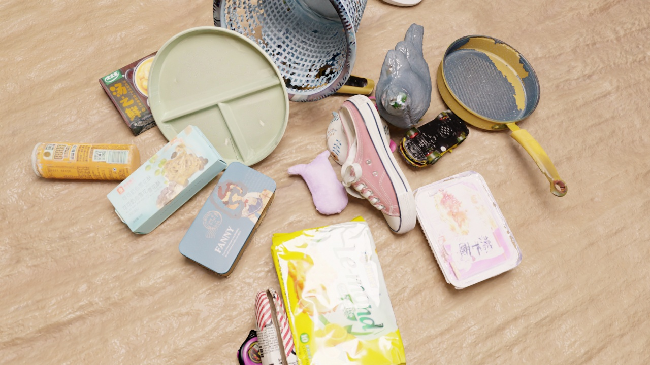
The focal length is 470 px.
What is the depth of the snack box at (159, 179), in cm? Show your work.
Endpoints: (120, 219), (210, 142)
Physical size ≈ 18.3 cm
Size in the image = √((210 − 120)² + (219 − 142)²) = 118 px
Distance from the camera = focal length × physical size ÷ size in the image = 470 × 18.3 ÷ 118 = 72.9 cm
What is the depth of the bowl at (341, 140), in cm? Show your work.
Endpoints: (326, 138), (390, 138)
Physical size ≈ 11.0 cm
Size in the image = 390 − 326 = 64 px
Distance from the camera = focal length × physical size ÷ size in the image = 470 × 11.0 ÷ 64 = 80.8 cm
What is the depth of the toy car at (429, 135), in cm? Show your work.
Endpoints: (403, 159), (460, 118)
Physical size ≈ 12.5 cm
Size in the image = √((460 − 403)² + (159 − 118)²) = 70 px
Distance from the camera = focal length × physical size ÷ size in the image = 470 × 12.5 ÷ 70 = 83.9 cm
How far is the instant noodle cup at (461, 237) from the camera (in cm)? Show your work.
Endpoints: (442, 179), (489, 278)
Physical size ≈ 18.1 cm
Size in the image = √((489 − 442)² + (278 − 179)²) = 110 px
Distance from the camera = focal length × physical size ÷ size in the image = 470 × 18.1 ÷ 110 = 77.3 cm
